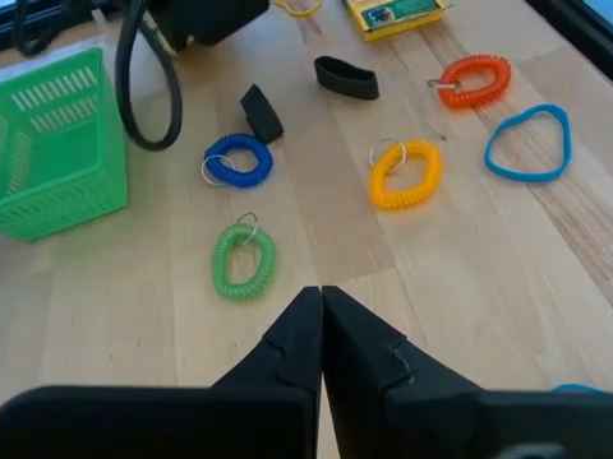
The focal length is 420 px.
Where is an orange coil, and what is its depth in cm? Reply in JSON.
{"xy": [459, 100], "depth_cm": 29.9}
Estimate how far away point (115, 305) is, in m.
0.276
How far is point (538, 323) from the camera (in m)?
0.212
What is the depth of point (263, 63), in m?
0.386
